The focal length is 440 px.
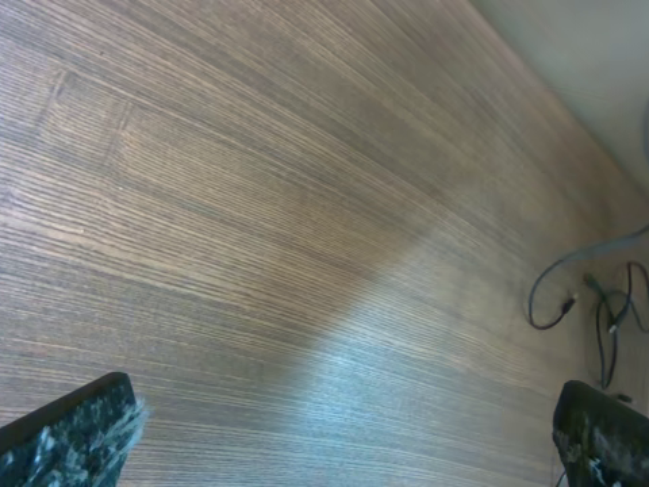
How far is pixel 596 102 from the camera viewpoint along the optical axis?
57.2 cm

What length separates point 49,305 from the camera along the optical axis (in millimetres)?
248

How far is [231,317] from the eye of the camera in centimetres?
30.6

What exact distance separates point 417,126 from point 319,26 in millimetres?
128

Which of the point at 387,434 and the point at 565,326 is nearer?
the point at 387,434

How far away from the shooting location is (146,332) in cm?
27.5

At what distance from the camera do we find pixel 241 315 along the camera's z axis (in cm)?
31.0

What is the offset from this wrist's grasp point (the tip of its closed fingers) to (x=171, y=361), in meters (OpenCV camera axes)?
(-0.102, 0.041, 0.188)

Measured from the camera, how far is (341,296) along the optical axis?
36.0 centimetres

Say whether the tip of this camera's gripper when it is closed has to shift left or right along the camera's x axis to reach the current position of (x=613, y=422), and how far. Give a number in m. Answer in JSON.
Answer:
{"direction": "right", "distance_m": 0.046}

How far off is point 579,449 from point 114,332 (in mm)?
252

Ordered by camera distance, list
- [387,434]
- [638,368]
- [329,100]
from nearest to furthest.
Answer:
[329,100] → [387,434] → [638,368]

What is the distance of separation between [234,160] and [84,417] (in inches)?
9.78

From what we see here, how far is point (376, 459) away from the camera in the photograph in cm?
37.7

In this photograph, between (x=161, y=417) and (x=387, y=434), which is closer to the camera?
(x=161, y=417)

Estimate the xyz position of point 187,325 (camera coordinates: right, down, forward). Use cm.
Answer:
(-8.8, 5.3, 29.0)

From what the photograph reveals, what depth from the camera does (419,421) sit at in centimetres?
40.9

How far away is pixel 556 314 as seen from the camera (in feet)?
1.83

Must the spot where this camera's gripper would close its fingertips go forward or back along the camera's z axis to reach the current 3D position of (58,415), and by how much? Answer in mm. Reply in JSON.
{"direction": "back", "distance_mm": 21}

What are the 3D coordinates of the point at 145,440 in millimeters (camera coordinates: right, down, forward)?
(-109, 120, 273)

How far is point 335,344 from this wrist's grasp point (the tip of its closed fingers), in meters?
0.27

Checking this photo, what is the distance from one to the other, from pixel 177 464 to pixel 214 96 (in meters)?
0.24

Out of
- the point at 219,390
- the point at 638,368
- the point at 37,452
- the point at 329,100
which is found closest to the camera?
the point at 37,452

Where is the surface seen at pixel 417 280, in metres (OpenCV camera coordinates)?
(0.088, 0.035, 0.411)

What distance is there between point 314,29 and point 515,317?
0.38 meters

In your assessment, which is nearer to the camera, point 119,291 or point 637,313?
point 119,291

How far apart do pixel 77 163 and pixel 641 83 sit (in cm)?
61.5
